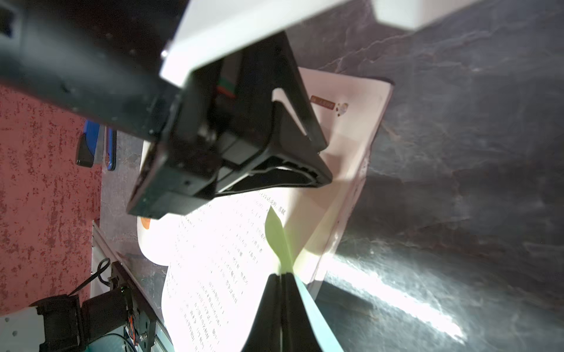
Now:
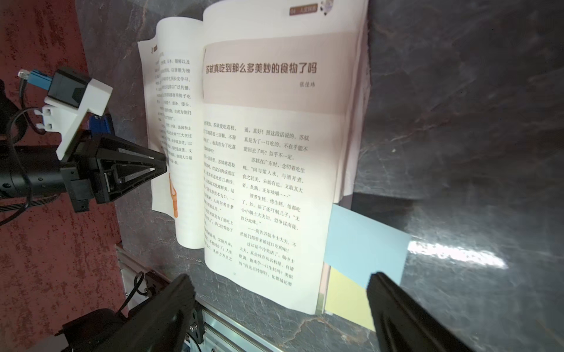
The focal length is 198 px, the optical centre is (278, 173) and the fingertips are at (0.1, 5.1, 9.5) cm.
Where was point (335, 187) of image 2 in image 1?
[309, 270]
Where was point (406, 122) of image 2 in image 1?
[390, 230]
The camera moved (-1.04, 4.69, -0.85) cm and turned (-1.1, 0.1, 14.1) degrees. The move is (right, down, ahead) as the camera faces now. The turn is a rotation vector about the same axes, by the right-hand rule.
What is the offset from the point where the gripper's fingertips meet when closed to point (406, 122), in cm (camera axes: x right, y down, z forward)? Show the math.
Match in image 1: (390, 230)
Lens distortion: small, but non-square pixels can throw off triangulation
Depth by eye ≈ 13.9 cm
Right of the camera ≈ 9.0 cm
Down from the camera ≈ -3.3 cm
From the fingertips = (right, down, depth) - fingertips = (9.0, -3.3, 13.9) - (0.1, 5.1, 9.5) = (8.9, -8.4, 4.4) cm
Between the fingers? no
